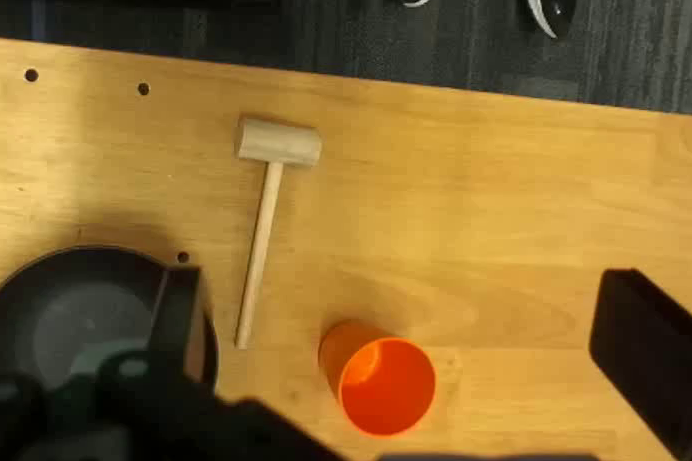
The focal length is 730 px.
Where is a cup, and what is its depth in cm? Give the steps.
Position in the image: (376, 366)
Edge pixels: (354, 321), (407, 428)
Span in the image = sqrt((407 - 354)^2 + (428 - 321)^2) = 119 px
Actual span: about 9.3 cm
Distance = focal length * actual span / span in the image = 730 * 9.3 / 119 = 57.1 cm
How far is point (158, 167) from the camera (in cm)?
56.1
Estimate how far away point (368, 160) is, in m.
0.598
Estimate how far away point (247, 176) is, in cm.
57.7
